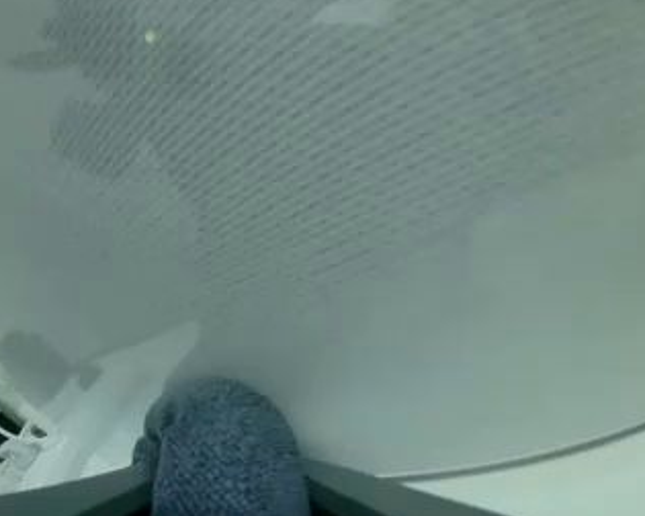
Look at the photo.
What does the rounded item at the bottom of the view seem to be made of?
Woven or knitted fabric
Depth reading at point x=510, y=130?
Estimated at 4.5 centimetres.
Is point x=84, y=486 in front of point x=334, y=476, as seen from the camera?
yes
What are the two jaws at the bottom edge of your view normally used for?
They are used for grasping and holding objects.
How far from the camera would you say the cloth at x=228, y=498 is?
Maybe 5.3 centimetres.
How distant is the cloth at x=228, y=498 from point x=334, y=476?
3.5 centimetres or so.
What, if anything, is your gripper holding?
It appears to be holding a bunched blue-grey cloth.
